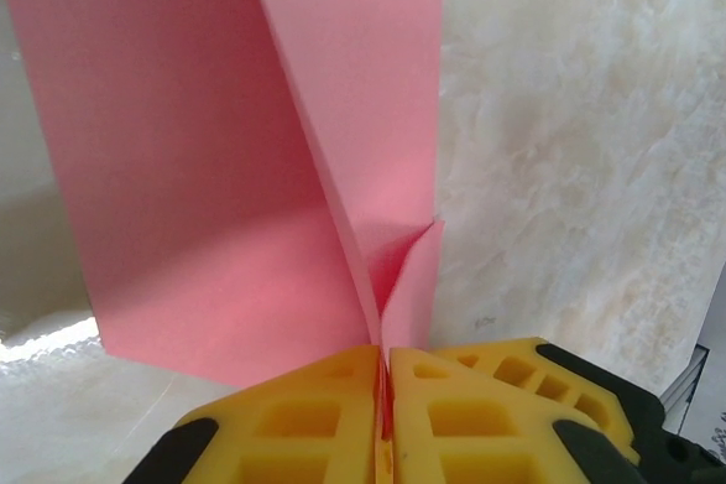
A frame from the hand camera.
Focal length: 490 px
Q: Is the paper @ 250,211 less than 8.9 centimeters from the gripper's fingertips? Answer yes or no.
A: yes
